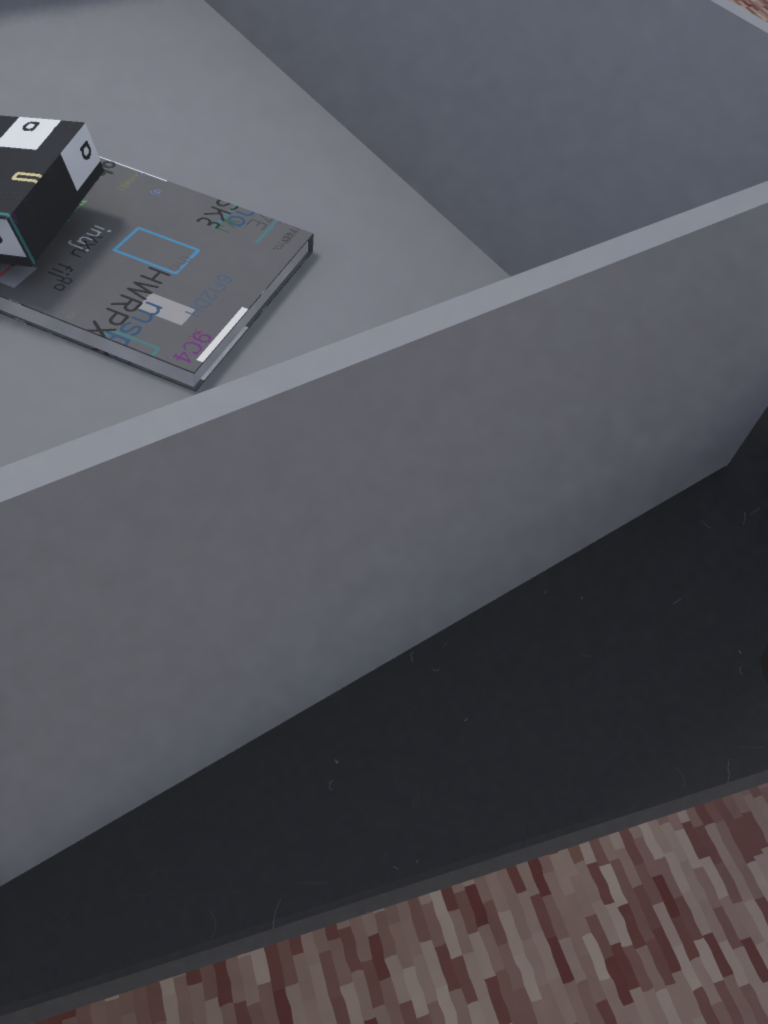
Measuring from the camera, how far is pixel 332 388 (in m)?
0.18

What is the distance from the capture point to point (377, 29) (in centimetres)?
48.4

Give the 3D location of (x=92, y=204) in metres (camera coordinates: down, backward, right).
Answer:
(-0.165, -0.451, -0.156)

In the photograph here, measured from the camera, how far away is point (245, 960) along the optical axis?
1.03 metres

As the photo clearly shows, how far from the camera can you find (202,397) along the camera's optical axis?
166 mm

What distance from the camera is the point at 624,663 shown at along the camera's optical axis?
33.6 centimetres

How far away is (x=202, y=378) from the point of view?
39.9 cm

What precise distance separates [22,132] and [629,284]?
32.9cm

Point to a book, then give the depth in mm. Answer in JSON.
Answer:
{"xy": [155, 275], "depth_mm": 422}

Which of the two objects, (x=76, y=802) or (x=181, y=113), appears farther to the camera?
(x=181, y=113)

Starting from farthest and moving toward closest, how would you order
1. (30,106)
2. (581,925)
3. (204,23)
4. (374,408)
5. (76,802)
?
(581,925) > (204,23) > (30,106) > (76,802) > (374,408)

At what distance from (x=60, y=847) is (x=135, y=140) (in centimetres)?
41.8

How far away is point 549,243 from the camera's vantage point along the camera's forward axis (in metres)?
0.44

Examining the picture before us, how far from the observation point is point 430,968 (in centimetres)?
104.9

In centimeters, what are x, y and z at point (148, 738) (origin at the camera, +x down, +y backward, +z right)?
(6.7, -24.9, -7.0)

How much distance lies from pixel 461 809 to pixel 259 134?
433 millimetres

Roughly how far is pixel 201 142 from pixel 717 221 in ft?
1.28

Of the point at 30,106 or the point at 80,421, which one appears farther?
the point at 30,106
